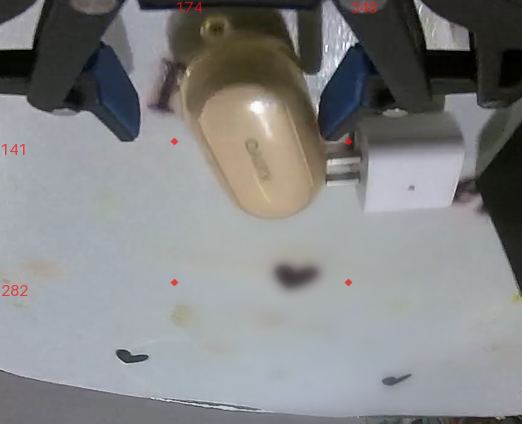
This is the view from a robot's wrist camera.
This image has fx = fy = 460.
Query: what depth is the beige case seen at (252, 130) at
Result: It's about 14.7 cm away.
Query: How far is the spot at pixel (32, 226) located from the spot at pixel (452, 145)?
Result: That's roughly 21.5 cm.
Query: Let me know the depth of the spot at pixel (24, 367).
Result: About 37.8 cm.
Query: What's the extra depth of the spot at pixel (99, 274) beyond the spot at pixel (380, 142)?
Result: 9.6 cm, approximately.
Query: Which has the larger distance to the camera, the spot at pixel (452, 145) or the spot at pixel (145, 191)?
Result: The spot at pixel (145, 191) lies farther out.
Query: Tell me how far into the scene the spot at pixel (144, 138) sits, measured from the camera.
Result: Its depth is about 19.5 cm.
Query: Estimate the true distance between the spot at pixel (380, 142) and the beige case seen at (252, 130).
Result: 5.6 cm
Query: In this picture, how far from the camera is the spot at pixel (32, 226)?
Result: Its depth is about 23.3 cm.
